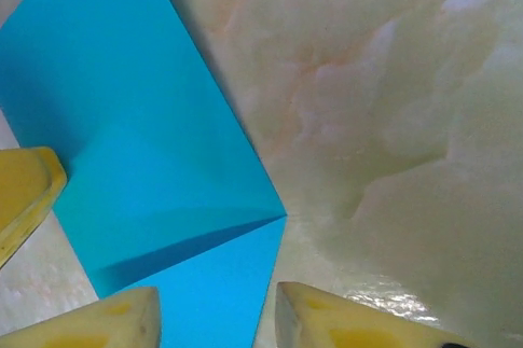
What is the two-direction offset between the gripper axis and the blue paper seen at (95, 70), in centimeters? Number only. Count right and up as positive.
(-3.9, 3.5)

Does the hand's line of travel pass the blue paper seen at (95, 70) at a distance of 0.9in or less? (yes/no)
no

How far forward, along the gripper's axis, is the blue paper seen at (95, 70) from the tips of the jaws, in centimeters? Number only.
6.5

